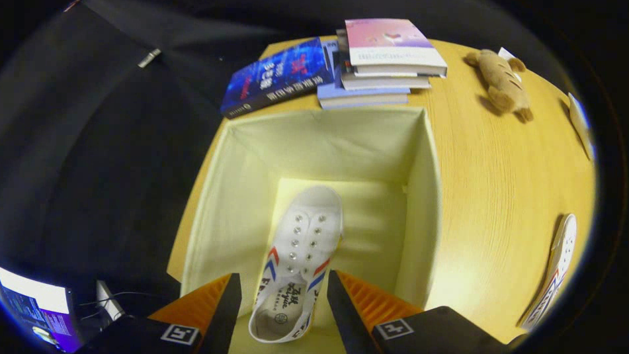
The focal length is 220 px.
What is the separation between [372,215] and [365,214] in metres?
0.010

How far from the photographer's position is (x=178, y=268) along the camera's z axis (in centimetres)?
33.8

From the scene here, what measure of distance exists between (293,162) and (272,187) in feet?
0.205

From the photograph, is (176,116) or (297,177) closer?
(297,177)

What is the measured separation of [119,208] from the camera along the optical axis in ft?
1.605

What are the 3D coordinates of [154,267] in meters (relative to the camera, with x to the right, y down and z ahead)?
(-0.574, 0.375, 0.563)

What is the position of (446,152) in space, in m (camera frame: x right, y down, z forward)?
(0.212, -0.048, 0.301)

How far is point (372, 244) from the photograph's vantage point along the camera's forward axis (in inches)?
10.61

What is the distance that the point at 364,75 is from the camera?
12.58 inches

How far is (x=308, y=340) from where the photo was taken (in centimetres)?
18.9

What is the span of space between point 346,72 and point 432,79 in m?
0.196

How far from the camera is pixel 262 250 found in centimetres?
28.7

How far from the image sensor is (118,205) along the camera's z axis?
0.487 m

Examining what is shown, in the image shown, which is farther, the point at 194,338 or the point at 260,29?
the point at 260,29

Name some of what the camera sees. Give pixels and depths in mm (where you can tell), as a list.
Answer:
- plush toy [503, 80]
- wooden table [503, 196]
- open storage box [424, 209]: 166 mm

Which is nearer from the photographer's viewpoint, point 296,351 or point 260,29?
point 296,351

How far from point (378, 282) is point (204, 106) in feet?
2.953

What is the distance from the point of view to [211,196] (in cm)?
18.8
